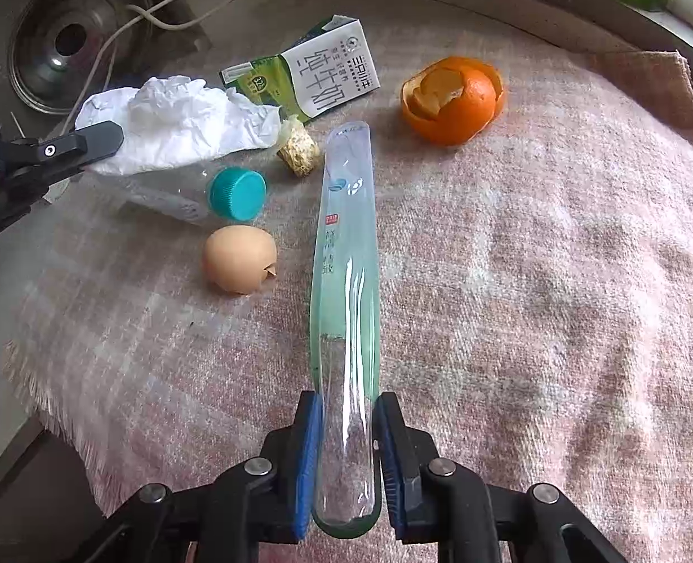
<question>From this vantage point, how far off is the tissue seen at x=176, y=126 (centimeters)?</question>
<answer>15.2 centimeters</answer>
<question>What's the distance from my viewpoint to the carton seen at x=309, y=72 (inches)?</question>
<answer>8.5 inches</answer>
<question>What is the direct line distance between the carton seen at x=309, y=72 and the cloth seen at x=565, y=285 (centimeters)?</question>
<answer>21.1 centimeters</answer>
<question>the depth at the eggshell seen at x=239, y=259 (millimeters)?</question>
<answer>182 millimeters</answer>
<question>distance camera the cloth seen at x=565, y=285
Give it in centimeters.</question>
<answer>13.6 centimeters</answer>
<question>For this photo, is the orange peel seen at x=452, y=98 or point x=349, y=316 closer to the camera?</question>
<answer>Point x=349, y=316</answer>
